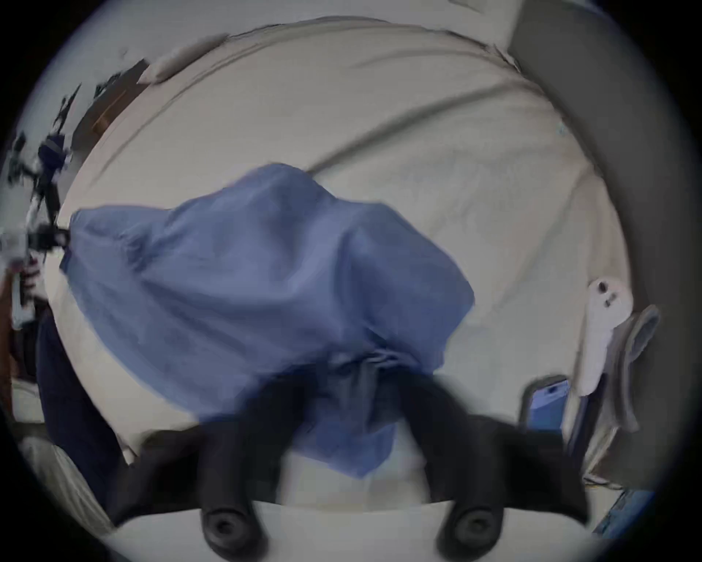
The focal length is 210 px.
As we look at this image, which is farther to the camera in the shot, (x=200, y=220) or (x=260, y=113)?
(x=260, y=113)

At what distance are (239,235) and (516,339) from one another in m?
0.238

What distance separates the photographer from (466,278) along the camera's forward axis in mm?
146

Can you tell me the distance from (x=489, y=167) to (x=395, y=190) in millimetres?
119

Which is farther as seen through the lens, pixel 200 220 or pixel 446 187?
pixel 446 187

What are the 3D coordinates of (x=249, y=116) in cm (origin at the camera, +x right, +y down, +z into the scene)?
(-12.3, -20.1, 18.1)

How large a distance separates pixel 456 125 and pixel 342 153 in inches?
5.86

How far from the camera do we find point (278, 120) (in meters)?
0.176

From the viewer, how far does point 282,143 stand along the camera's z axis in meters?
0.167

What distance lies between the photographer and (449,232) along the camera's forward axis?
0.151 m

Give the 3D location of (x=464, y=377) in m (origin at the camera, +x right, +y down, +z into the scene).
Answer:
(0.087, 0.074, 0.134)

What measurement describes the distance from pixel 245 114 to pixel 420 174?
0.226m

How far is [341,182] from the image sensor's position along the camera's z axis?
0.158m

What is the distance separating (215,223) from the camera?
0.138m

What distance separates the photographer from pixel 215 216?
0.139 meters

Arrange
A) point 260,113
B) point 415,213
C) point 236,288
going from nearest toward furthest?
point 236,288
point 415,213
point 260,113

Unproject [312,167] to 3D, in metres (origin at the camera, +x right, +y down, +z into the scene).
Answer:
(-0.033, -0.098, 0.161)

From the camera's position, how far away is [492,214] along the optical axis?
0.511ft

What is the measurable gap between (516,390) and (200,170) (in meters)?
0.373

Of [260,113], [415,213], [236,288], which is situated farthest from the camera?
[260,113]

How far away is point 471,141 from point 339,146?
149 mm

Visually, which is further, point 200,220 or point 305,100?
point 305,100

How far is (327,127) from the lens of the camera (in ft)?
0.563
